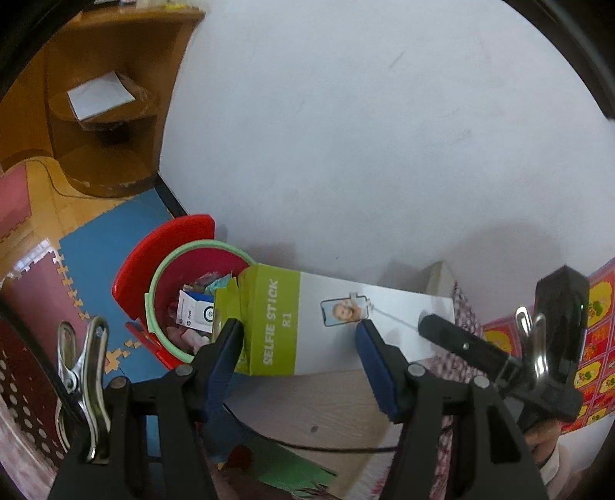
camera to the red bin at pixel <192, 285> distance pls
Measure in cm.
About 51.5cm
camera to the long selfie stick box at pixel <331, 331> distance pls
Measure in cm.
About 11.6cm
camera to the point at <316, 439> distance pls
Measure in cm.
About 27.9cm
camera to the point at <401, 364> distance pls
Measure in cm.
About 7.8cm
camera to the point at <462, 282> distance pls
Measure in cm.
About 36.6cm
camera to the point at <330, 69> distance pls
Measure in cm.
About 29.5cm
